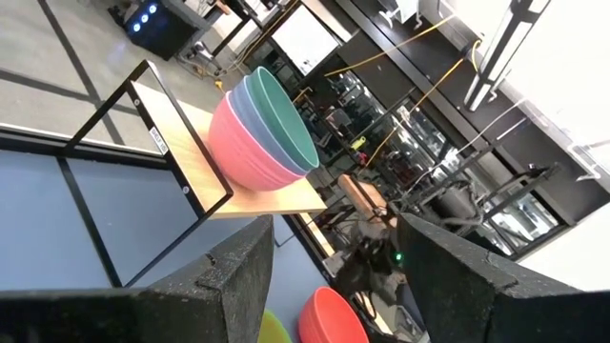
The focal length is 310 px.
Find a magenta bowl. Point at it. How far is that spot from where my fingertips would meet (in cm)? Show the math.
Where the fingertips would meet: at (336, 228), depth ≈ 11.0 cm
Magenta bowl: at (249, 166), depth ≈ 35.3 cm
Forward = object depth − fingertip depth = 35.3 − 11.0 = 24.3 cm
Right of the fingertips ≈ -7.7 cm
Down from the fingertips ≈ -2.8 cm
Distance = √(forward² + right² + down²) = √(24.3² + (-7.7)² + (-2.8)²) = 25.6 cm
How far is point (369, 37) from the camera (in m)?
3.432
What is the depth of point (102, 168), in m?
0.440
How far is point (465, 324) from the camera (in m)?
0.068
